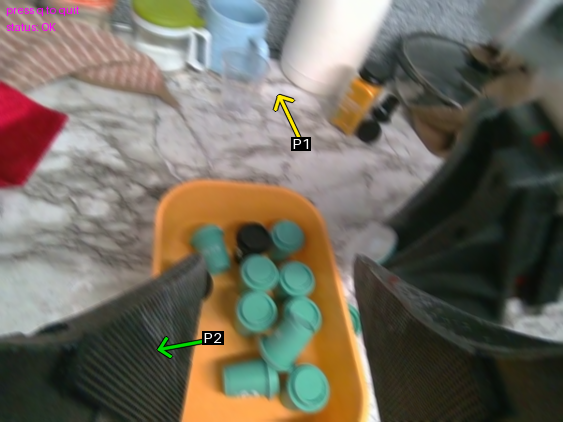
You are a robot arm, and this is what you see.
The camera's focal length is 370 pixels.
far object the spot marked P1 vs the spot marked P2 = the spot marked P1
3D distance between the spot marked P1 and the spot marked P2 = 54.1 cm
